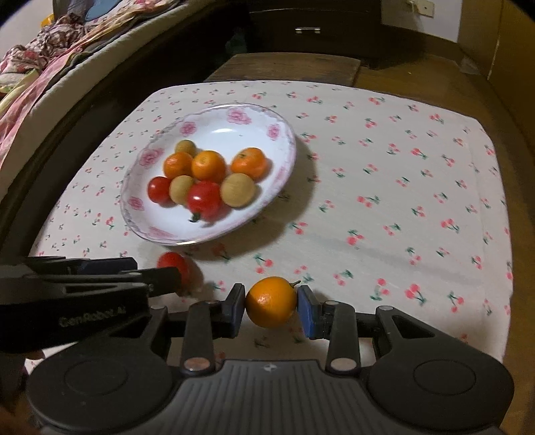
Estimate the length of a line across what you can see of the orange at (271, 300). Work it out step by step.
True size ≈ 2.9 cm
Edge pixels: (271, 276), (271, 327)
Apparent size = 327 - 276 = 51 px
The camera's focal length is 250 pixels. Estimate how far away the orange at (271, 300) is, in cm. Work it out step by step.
Depth = focal length × true size / apparent size = 250 × 2.9 / 51 = 14.2 cm
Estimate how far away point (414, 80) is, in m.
0.733
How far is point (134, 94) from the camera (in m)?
0.450
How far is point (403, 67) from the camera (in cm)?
78.4
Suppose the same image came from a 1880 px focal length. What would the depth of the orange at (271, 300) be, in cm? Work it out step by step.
Depth = focal length × true size / apparent size = 1880 × 2.9 / 51 = 106.9 cm
